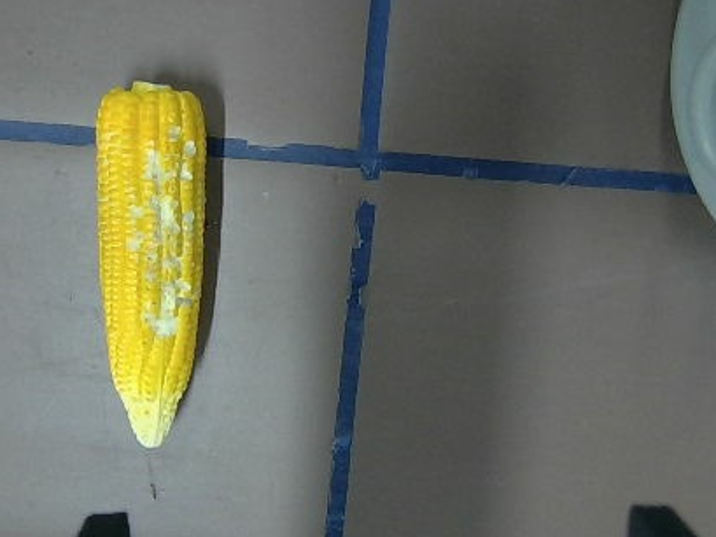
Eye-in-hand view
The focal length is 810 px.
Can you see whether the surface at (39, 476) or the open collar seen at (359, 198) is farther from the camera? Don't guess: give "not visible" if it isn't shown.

not visible

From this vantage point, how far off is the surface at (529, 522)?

In camera coordinates, the surface at (529, 522) has a depth of 18.4in.

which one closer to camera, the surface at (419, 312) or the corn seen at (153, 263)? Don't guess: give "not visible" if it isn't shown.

Looking at the surface at (419, 312) and the corn seen at (153, 263), the camera sits closer to the corn seen at (153, 263).

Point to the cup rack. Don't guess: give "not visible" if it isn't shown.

not visible

